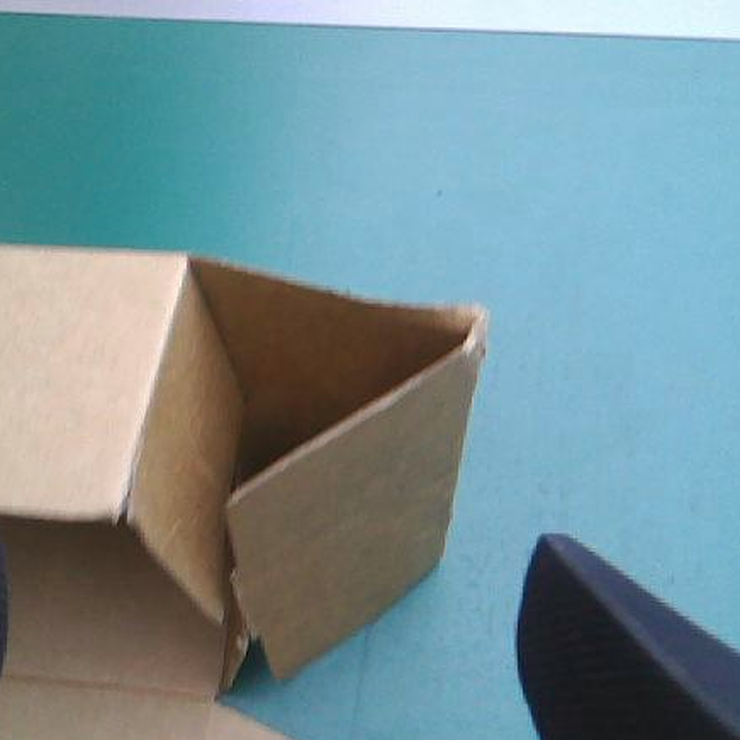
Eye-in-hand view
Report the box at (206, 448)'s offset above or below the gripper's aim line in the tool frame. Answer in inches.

Shift 3.0 inches down.

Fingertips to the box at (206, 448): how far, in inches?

The box at (206, 448) is 8.4 inches away.

